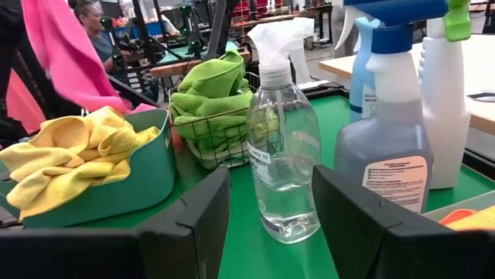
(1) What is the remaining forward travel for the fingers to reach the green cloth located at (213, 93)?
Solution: 34.2 centimeters from the fingertips.
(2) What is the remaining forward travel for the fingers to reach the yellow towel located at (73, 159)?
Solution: 23.8 centimeters from the fingertips.
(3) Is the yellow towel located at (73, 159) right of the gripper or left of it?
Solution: The yellow towel located at (73, 159)? left.
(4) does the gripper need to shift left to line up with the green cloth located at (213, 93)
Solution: yes
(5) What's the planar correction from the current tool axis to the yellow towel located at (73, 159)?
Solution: Go 26.6 centimeters to the left and 10.2 centimeters down.
